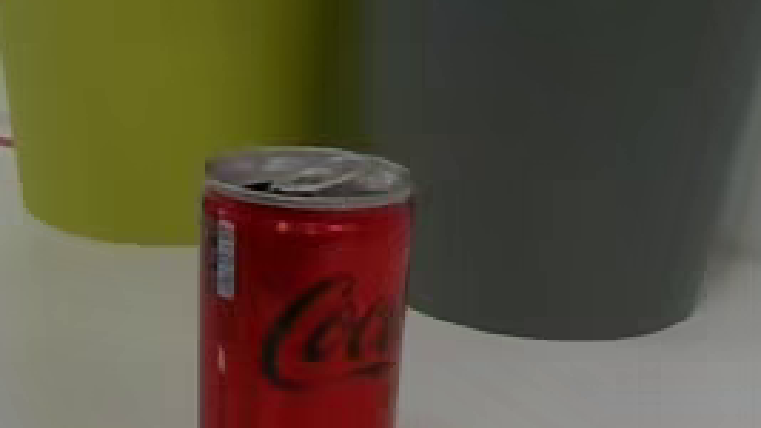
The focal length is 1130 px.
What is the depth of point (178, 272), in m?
0.517
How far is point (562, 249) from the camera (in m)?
0.453
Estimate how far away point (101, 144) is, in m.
0.529
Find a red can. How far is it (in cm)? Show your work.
Pixel: (303, 283)
Endpoints: (199, 362), (396, 367)
Span in pixels = √((396 - 199)² + (367 - 362)²) = 197 px
Real span ≈ 4.8 cm
Distance from the camera = focal length · real span / span in pixels = 1130 · 4.8 / 197 = 27.5 cm
